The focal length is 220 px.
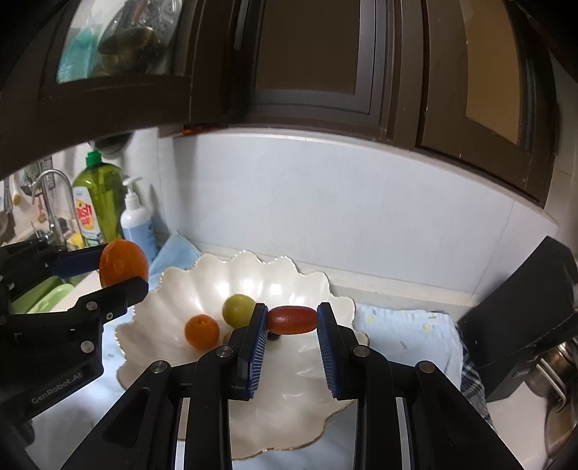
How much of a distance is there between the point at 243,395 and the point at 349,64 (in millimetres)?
474

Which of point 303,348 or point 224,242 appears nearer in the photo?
point 303,348

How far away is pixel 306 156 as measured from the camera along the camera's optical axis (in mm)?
266

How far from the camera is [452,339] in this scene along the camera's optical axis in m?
0.249

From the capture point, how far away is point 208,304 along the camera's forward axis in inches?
12.22

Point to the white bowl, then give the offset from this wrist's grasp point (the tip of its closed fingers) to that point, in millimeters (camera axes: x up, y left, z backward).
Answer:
(307, 409), offset (-118, -14, -45)

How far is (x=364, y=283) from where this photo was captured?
33.5 cm

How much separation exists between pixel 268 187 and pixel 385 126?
23.9 cm

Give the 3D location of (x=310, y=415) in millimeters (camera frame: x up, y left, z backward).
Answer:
(-152, -17, -161)

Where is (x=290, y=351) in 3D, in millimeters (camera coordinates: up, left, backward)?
(-130, 2, -260)

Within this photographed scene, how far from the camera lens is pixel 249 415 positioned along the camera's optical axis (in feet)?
0.592

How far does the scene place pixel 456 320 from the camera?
0.312 meters

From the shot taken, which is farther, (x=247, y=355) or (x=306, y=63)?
(x=306, y=63)

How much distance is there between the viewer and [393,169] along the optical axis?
0.249m

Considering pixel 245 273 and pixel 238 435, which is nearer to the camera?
pixel 238 435

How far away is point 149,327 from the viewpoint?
229 mm

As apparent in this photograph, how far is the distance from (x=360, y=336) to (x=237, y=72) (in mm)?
500

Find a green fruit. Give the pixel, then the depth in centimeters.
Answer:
[238,309], 26.9 centimeters

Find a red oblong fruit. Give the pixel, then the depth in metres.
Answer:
(292, 319), 0.114 metres

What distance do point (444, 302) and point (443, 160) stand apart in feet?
0.771
